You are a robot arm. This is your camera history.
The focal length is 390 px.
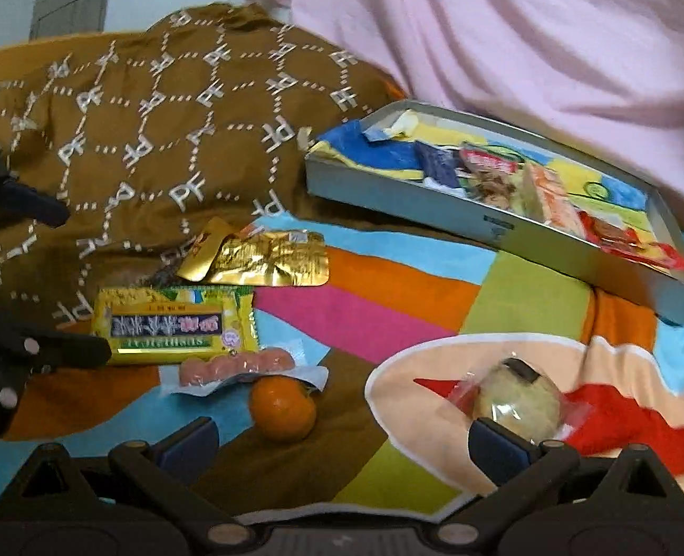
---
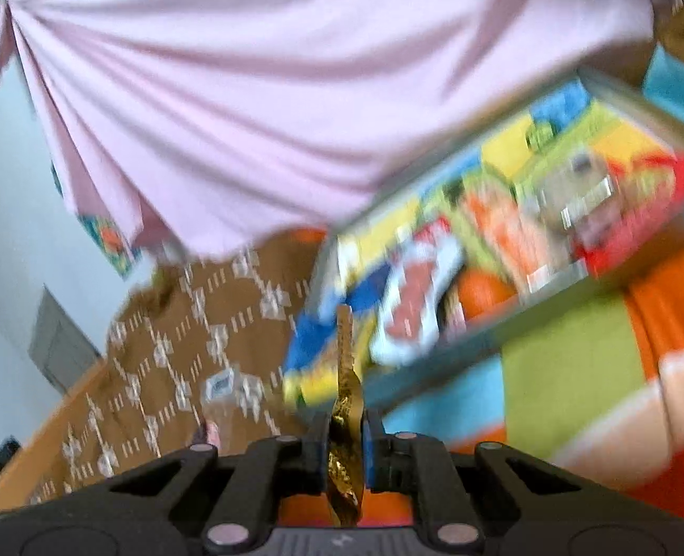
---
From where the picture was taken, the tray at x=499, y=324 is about 19.7 cm away.
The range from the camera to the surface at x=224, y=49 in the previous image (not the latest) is 40.0 cm.
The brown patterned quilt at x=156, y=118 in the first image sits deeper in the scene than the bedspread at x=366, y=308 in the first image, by 10.2 cm.
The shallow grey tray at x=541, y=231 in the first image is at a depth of 25.3 cm.
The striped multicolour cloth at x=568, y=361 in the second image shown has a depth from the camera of 17.5 cm.
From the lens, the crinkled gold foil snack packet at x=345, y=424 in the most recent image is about 12.1 cm away.
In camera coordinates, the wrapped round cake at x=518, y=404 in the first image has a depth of 18.5 cm.
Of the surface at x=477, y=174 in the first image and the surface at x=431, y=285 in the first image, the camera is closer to the surface at x=431, y=285 in the first image.
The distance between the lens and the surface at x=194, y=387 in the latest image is 37.4 cm.
